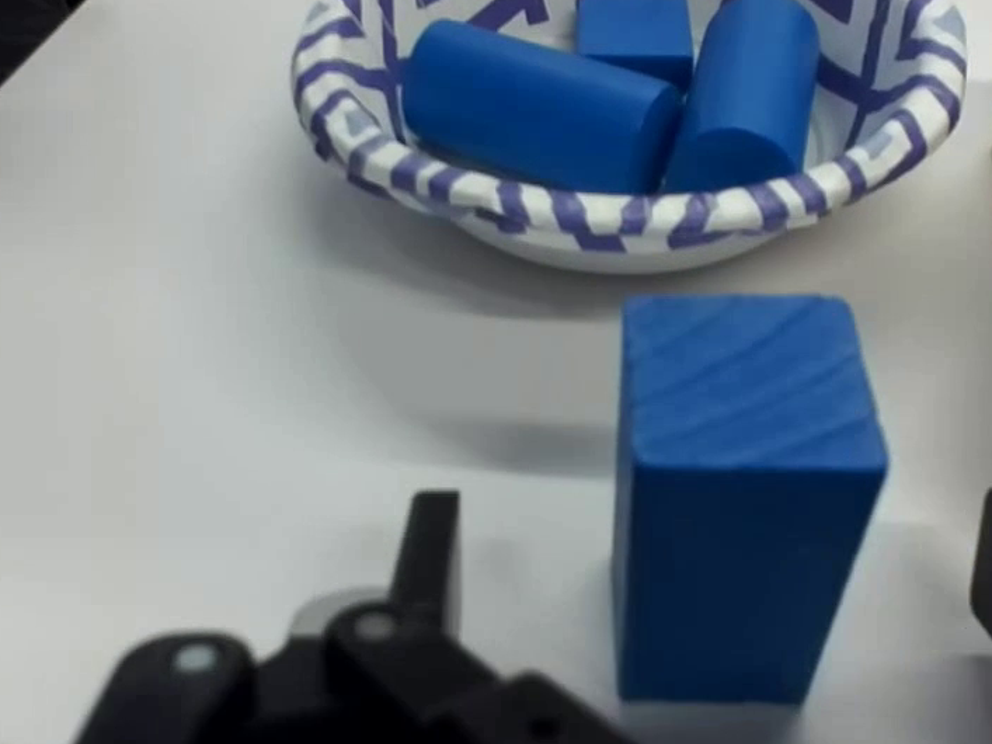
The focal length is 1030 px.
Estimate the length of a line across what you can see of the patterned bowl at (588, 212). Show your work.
Physical size ≈ 14.2 cm
Opposite edges: (291, 91), (961, 91)
Size in pixels = 961 - 291 = 670 px
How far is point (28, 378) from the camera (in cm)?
22.0
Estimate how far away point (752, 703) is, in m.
0.167
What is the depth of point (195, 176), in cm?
26.6
